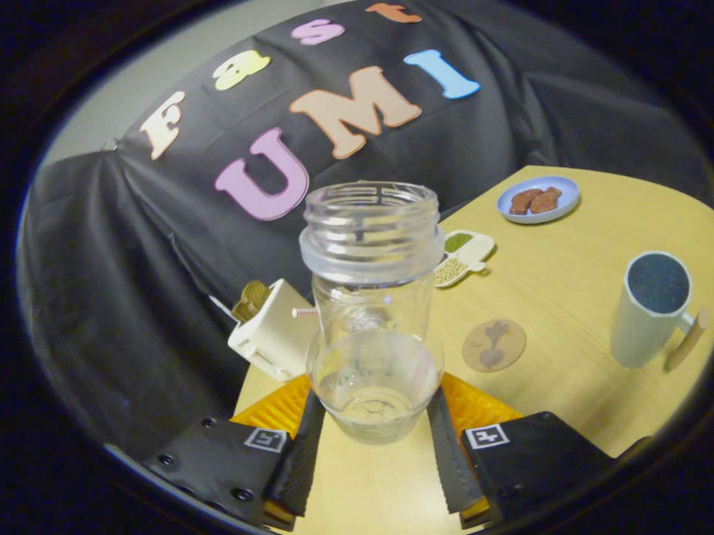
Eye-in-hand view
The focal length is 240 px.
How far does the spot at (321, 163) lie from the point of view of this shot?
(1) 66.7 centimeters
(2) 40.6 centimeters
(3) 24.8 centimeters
1
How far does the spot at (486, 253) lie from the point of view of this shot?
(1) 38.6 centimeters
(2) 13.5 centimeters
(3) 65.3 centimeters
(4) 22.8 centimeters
1
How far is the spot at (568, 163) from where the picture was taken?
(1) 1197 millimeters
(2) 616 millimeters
2
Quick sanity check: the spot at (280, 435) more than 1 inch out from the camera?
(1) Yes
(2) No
1
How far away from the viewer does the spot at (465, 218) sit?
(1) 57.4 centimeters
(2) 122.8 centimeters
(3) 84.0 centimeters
1
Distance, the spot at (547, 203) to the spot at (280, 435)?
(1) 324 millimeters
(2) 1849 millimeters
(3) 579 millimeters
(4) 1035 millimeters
3
